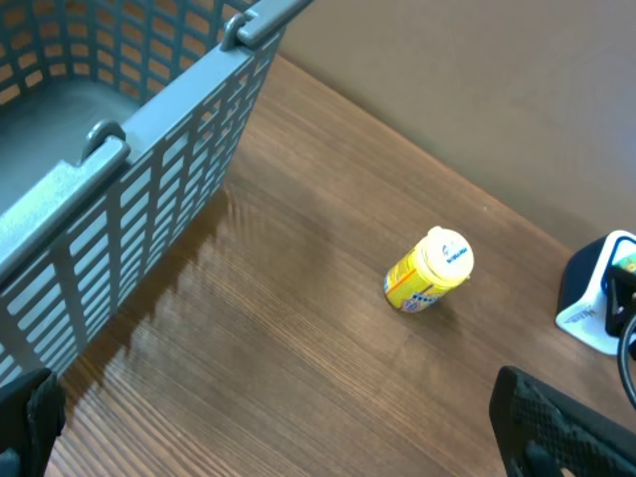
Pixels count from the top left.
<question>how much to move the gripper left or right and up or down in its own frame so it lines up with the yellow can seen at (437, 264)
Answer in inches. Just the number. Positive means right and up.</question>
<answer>+6.0, -5.1</answer>
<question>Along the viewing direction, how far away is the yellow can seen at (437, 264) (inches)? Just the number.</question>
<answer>16.0</answer>
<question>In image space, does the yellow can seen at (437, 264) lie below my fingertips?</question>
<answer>no</answer>
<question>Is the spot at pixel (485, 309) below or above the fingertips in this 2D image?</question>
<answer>above</answer>
